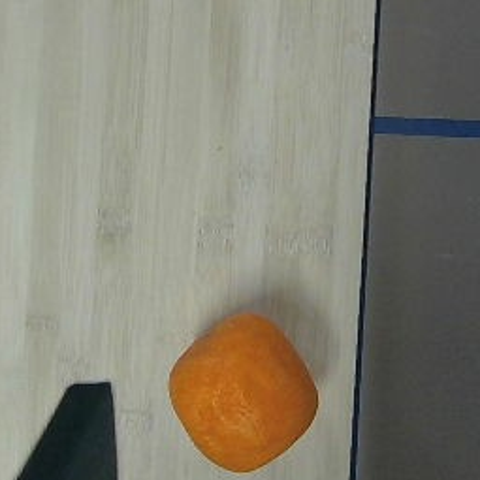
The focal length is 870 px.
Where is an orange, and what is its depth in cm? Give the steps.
Location: (243, 392)
Edge pixels: (201, 337), (285, 450)
Span in pixels = √((285 - 201)² + (450 - 337)²) = 141 px
Real span ≈ 7.0 cm
Distance = focal length × real span / span in pixels = 870 × 7.0 / 141 = 43.2 cm
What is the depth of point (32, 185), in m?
0.495
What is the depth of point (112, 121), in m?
0.493
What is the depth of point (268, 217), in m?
0.492
